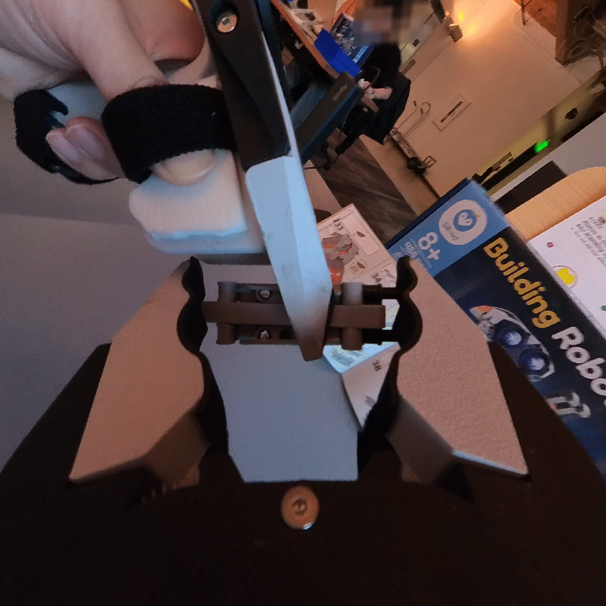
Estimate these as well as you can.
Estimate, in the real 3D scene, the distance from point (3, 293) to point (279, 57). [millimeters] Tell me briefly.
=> approx 217 millimetres
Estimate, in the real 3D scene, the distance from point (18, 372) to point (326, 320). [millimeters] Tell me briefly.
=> approx 192 millimetres
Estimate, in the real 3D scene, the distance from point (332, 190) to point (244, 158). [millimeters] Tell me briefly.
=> approx 2929 millimetres
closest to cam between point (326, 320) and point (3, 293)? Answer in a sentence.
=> The closer one is point (326, 320).
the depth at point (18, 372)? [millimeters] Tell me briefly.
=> Maybe 189 millimetres.
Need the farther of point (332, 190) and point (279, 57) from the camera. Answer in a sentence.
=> Point (332, 190) is further.
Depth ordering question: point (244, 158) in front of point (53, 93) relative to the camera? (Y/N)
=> Y.
